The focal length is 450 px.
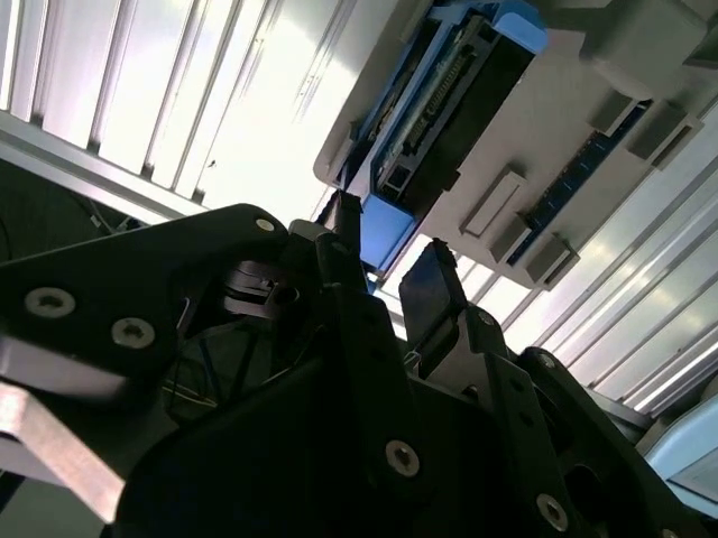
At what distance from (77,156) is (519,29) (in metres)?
0.317

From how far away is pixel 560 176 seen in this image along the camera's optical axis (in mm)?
312

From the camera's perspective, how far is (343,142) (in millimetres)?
293

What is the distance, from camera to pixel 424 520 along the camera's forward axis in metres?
0.063

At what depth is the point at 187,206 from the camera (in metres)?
0.342

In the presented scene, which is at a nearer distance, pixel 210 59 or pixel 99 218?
pixel 210 59

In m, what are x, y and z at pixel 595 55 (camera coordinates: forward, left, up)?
(0.155, -0.084, 0.074)

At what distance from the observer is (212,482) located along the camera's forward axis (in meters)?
0.057

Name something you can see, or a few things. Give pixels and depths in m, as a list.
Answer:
- disk (443,112): 0.154 m
- holder plate (561,147): 0.305 m

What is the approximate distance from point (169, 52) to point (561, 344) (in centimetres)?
39.3

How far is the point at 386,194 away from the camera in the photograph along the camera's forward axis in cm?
16.6

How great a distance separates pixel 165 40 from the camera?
28.4 cm

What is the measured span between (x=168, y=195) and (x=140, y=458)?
31.1cm

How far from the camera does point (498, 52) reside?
142 millimetres

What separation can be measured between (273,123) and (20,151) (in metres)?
0.187

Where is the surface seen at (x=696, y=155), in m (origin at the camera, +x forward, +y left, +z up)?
(0.315, -0.243, 0.080)

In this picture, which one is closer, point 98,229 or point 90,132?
point 90,132

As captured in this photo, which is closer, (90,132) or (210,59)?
(210,59)
